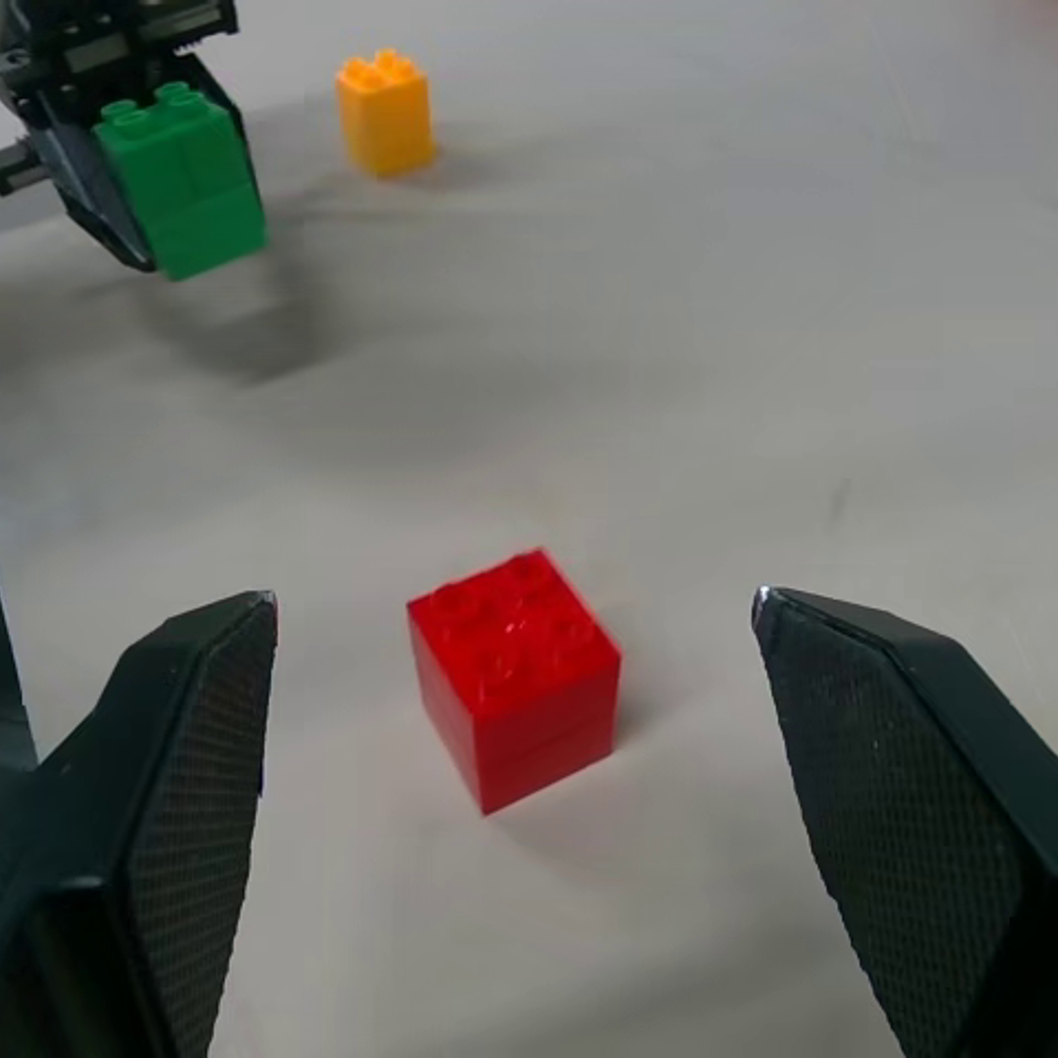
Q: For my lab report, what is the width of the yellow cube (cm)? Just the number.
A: 4.1
